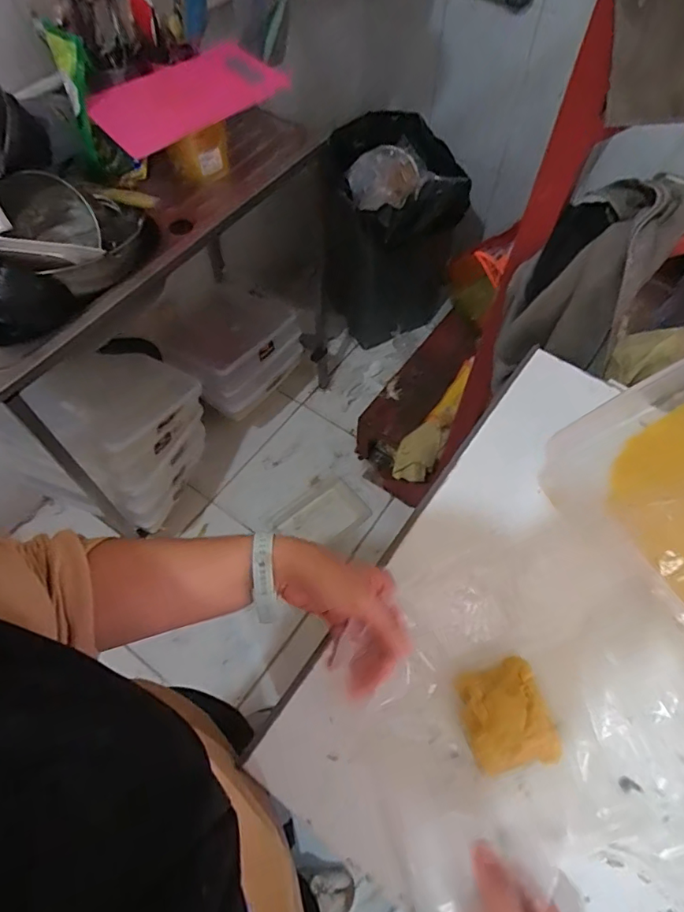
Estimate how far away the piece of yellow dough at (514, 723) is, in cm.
40.9
